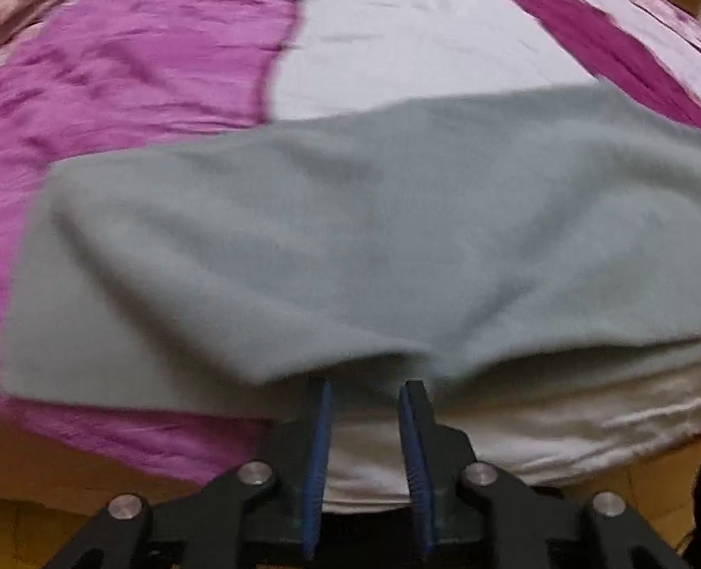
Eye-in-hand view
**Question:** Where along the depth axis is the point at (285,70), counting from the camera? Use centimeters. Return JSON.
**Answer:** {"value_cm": 28.2}

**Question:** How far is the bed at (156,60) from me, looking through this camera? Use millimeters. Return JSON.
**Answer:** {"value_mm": 277}

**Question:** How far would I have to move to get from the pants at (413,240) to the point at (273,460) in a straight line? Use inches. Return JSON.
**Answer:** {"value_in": 4.7}

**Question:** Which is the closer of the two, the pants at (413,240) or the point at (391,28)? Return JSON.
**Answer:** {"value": "pants at (413,240)"}

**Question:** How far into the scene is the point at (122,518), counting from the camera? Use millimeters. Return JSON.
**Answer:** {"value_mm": 59}

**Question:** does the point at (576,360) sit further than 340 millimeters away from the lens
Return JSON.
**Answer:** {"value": false}

